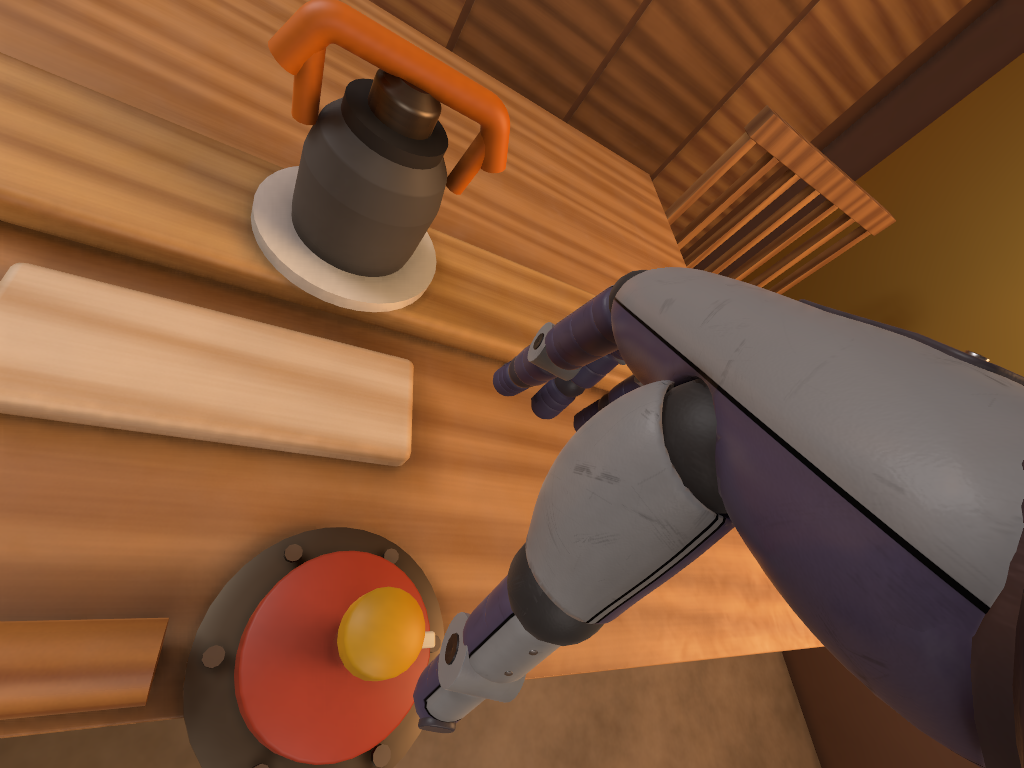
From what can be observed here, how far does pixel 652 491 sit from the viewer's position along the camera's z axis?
3.11 inches

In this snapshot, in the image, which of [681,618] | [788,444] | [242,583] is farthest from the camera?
[681,618]

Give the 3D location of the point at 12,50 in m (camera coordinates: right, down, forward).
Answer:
(-0.468, -0.312, 0.435)

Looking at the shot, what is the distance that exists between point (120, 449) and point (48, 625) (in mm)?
120

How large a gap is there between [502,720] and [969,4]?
8.888 ft

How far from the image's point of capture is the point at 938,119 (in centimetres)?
163.3

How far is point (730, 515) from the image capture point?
0.232ft

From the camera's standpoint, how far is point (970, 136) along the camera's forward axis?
154.4 centimetres

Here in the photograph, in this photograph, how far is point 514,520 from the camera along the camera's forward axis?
472 millimetres

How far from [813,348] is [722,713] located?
6.051ft

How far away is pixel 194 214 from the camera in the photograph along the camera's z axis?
411 mm

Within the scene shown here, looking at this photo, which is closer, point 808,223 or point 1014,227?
point 808,223

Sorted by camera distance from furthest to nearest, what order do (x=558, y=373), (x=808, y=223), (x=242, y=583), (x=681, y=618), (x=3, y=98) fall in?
(x=808, y=223) → (x=681, y=618) → (x=3, y=98) → (x=242, y=583) → (x=558, y=373)

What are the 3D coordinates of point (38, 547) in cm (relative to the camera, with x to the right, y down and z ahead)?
(-28.7, 9.9, 28.2)

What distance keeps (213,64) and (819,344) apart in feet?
2.469

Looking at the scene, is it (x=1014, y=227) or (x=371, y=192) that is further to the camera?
(x=1014, y=227)

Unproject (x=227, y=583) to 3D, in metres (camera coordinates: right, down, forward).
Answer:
(-0.190, 0.133, 0.310)

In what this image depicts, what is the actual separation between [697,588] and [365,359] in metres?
0.470

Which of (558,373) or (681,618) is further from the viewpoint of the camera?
(681,618)

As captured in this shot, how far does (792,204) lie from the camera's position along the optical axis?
1236 mm

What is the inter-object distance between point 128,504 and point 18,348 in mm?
122

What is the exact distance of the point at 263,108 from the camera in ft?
1.890

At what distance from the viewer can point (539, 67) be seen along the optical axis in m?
1.657
